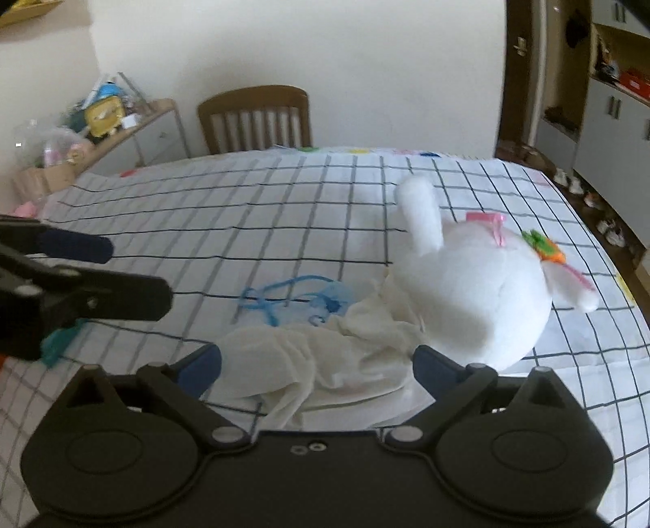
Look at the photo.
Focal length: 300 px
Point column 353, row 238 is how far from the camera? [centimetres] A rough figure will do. 28 centimetres
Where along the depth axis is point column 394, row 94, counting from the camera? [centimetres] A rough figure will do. 91 centimetres
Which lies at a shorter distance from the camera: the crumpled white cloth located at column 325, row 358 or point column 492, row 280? point column 492, row 280
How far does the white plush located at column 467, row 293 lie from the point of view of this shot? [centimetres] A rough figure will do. 14 centimetres
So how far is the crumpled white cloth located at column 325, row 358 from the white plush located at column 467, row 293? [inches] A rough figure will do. 4 inches
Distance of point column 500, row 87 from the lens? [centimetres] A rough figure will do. 82 centimetres
